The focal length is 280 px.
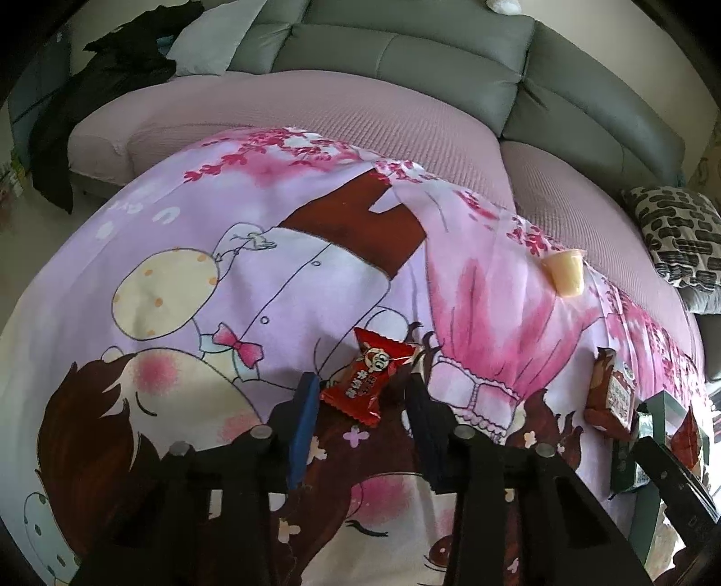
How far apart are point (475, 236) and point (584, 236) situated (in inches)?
10.63

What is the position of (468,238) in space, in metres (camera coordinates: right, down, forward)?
(0.085, -0.057, 0.200)

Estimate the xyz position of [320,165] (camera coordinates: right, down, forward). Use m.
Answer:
(-0.035, -0.128, 0.221)

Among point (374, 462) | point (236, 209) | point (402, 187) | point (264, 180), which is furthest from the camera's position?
point (402, 187)

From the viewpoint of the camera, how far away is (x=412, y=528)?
0.096 metres

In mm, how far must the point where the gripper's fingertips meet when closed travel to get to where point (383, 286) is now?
55

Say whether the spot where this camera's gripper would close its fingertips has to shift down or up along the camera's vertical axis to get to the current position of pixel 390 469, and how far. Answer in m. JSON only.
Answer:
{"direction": "down", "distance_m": 0.037}

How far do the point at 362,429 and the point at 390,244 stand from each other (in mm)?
113

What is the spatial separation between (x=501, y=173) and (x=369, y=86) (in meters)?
0.386

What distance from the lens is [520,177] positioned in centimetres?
42.9

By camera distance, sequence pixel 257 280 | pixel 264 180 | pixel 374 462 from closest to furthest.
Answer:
pixel 374 462 < pixel 257 280 < pixel 264 180

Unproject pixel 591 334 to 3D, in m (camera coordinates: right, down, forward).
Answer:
(0.206, 0.021, 0.181)

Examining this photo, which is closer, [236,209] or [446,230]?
[236,209]

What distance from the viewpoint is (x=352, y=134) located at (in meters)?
0.309

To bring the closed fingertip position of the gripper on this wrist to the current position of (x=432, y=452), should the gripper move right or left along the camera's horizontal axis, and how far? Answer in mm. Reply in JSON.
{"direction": "right", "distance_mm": 20}

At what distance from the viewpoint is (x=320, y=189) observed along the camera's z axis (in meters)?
0.196

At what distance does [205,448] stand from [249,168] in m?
0.212

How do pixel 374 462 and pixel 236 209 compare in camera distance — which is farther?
pixel 236 209

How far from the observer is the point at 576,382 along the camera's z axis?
153 millimetres

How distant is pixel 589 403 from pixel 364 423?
17.0cm

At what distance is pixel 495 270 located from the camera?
18.8 cm

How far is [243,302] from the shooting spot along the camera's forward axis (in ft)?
0.428

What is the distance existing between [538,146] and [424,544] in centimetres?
92.2

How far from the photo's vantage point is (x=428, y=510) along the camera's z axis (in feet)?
0.332

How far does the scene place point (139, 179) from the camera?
7.11 inches

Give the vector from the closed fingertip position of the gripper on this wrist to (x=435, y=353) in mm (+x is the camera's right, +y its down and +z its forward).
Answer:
(41, -12, 11)

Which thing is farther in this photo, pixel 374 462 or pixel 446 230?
pixel 446 230
